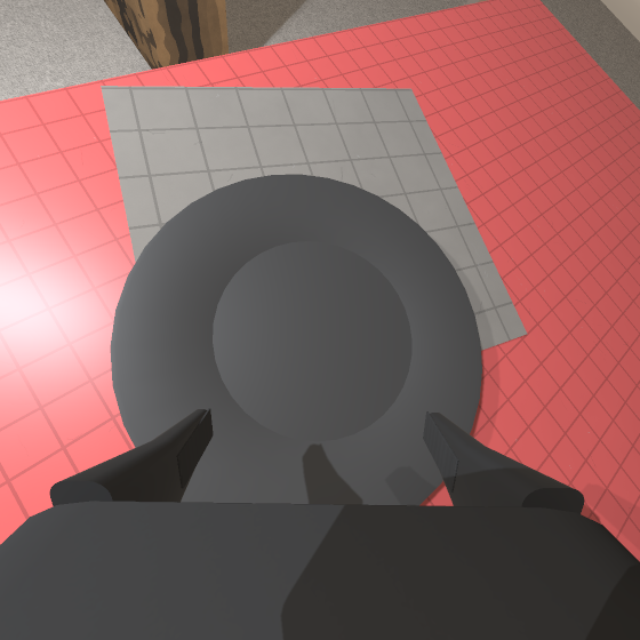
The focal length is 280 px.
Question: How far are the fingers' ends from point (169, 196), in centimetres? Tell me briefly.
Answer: approx 20.8 centimetres

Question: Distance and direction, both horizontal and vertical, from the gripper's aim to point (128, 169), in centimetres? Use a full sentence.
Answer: The move is 14.7 centimetres to the left and 12.5 centimetres up.

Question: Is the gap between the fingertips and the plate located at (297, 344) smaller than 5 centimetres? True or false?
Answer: False.

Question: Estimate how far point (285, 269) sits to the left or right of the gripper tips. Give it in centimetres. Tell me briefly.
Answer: Around 2.7 centimetres to the left.

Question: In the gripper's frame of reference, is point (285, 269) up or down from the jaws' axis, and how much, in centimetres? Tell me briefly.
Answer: 5.1 centimetres up relative to the gripper axis.

